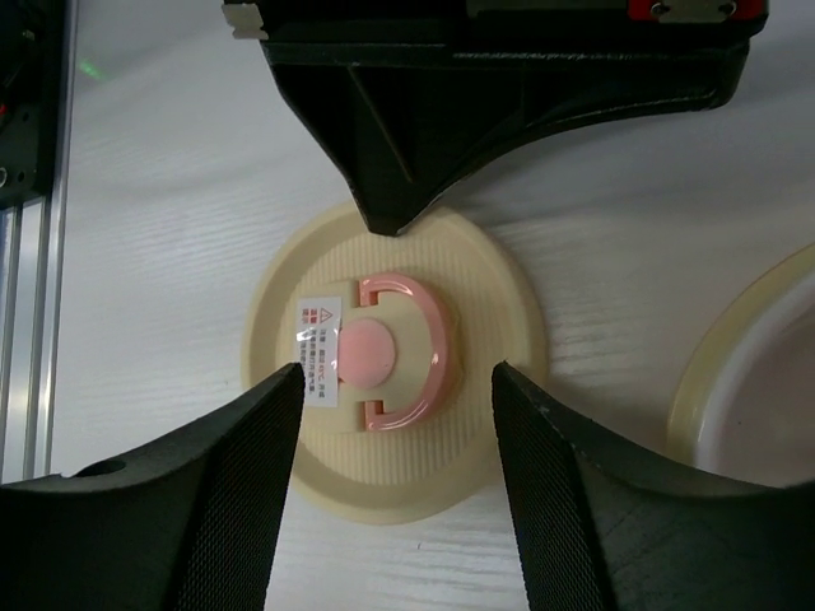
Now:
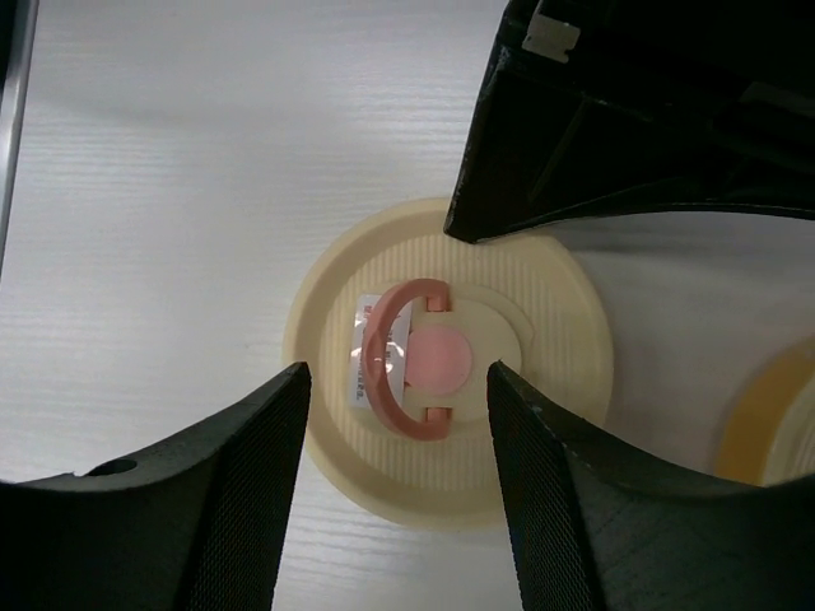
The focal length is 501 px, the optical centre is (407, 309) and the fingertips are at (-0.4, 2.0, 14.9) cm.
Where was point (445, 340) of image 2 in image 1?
[370, 333]
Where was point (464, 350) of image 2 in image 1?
[387, 341]
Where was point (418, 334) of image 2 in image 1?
[347, 330]
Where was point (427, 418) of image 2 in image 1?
[364, 412]
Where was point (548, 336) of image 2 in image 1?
[475, 318]
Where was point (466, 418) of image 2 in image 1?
[397, 409]
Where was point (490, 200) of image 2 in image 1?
[381, 192]
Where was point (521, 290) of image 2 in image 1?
[446, 275]
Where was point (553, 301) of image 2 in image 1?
[476, 281]
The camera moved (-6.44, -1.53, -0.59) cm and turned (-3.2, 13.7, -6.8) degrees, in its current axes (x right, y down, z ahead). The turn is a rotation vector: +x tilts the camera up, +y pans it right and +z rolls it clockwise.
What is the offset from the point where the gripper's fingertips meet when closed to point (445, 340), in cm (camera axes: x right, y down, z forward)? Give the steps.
Match in image 1: (370, 333)
Lens distortion: small
Without the rotation = (370, 333) rotated by (3.2, -13.7, 6.8) degrees = (244, 293)
Disparity in x = 244 − 445 = -201 px
Pixels from centre = 244 − 407 = -163 px
Depth = (focal length × move right − pixels from centre × move ahead) / disparity = (501 × (-6.44) − (-163) × (-0.59)) / (-201) = (-3226.44 − 96.17) / (-201) = -3322.61 / (-201) = 16.5 cm
Right of the camera = (x − centre x) × depth / focal length = (445 − 407) × 16.5 / 501 = 1.3 cm
Down from the camera = (y − centre y) × depth / focal length = (340 − 309) × 16.5 / 501 = 1.0 cm
Offset = (right, down, depth) − fingertips = (1.3, 1.0, 16.5) − (-0.4, 2.0, 14.9) = (1.7, -1.0, 1.6) cm
Is that point where the fingertips would close? no
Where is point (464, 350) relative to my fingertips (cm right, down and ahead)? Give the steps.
Match in image 1: (387, 341)
Lens distortion: small
Without the rotation = (387, 341) rotated by (3.2, -13.7, 6.8) degrees = (262, 304)
Disparity in x = 262 − 464 = -202 px
Pixels from centre = 262 − 407 = -145 px
Depth = (focal length × move right − pixels from centre × move ahead) / disparity = (501 × (-6.44) − (-145) × (-0.59)) / (-202) = (-3226.44 − 85.55) / (-202) = -3311.99 / (-202) = 16.4 cm
Right of the camera = (x − centre x) × depth / focal length = (464 − 407) × 16.4 / 501 = 1.9 cm
Down from the camera = (y − centre y) × depth / focal length = (350 − 309) × 16.4 / 501 = 1.3 cm
Offset = (right, down, depth) − fingertips = (1.9, 1.3, 16.4) − (-0.4, 2.0, 14.9) = (2.3, -0.7, 1.5) cm
Is that point where the fingertips would close? maybe
